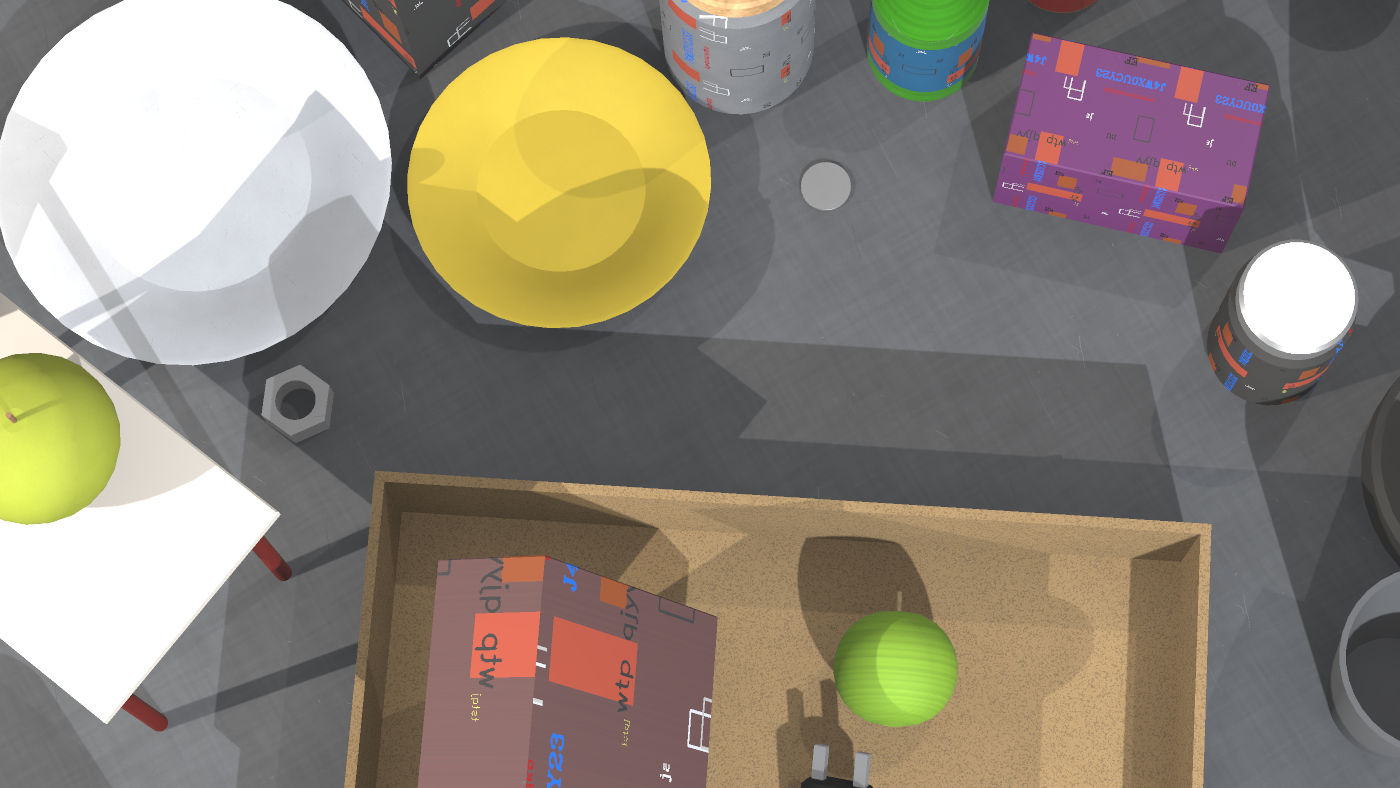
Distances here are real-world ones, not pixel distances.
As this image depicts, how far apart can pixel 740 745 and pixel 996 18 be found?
0.40 m

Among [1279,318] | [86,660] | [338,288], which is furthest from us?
[338,288]

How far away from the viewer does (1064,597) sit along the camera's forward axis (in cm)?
153.4

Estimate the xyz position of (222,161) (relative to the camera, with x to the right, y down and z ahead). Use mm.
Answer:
(-247, -120, 1597)

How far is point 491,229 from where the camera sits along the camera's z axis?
5.200ft

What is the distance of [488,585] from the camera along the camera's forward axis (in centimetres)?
139.0

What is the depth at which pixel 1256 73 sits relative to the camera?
160.0 cm

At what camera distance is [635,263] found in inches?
61.88

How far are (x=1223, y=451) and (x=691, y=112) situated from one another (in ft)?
1.05

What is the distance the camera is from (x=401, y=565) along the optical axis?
1.55 meters

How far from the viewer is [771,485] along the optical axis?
5.098 feet

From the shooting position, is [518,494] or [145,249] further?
[145,249]

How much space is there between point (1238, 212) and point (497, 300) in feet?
1.22

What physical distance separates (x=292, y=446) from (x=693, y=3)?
0.31 meters

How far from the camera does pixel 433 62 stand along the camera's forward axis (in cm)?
160.4

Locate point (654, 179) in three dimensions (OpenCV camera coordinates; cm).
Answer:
(-2.3, -11.0, 158.7)

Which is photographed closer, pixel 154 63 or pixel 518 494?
pixel 518 494
